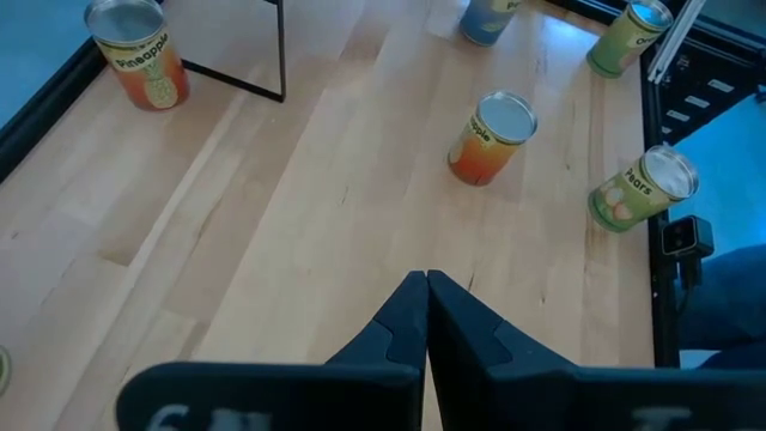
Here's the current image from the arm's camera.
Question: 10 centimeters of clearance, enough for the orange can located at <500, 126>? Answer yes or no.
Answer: Yes

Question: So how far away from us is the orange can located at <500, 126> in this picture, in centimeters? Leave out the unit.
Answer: 40.8

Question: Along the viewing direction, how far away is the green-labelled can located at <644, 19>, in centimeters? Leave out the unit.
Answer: 54.7

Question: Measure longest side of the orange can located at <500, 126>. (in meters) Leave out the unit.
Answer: 0.114

